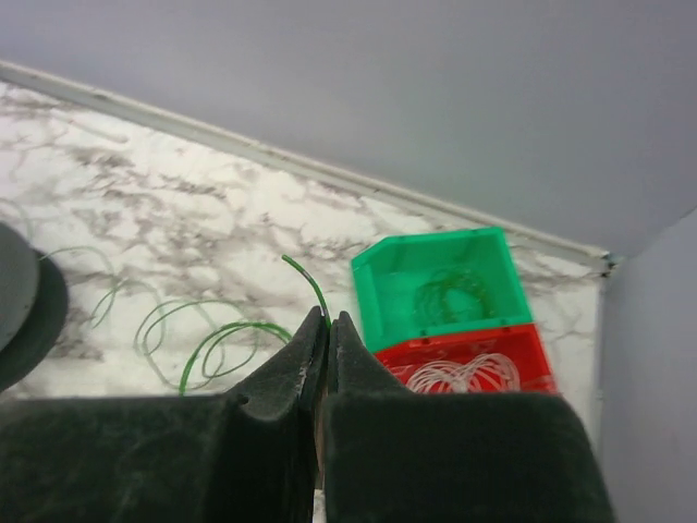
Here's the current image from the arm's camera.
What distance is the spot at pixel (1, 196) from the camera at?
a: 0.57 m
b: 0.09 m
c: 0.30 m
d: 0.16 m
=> a
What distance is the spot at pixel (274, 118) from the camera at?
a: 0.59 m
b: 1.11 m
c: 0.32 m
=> a
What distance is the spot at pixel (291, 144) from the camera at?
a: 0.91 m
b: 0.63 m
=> b
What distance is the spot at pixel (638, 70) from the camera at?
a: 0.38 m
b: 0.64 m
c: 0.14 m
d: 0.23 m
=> a
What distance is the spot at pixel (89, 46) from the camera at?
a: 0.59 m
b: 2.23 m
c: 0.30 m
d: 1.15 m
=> a
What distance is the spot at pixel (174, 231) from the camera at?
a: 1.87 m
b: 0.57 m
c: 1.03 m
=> b
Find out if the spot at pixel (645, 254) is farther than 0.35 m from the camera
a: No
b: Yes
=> b
